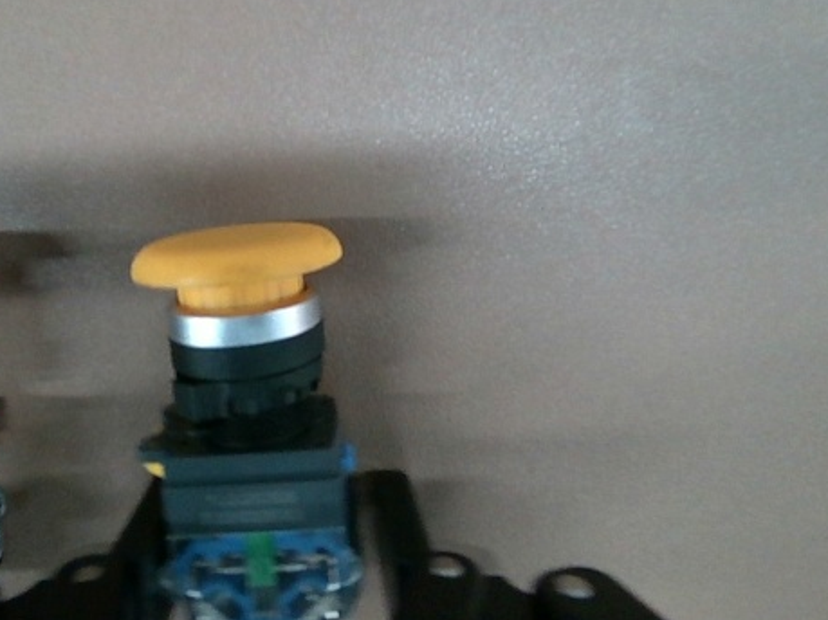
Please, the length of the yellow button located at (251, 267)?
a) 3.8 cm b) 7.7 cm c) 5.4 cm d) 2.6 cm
a) 3.8 cm

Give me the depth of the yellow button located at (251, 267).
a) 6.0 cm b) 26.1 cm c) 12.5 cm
c) 12.5 cm

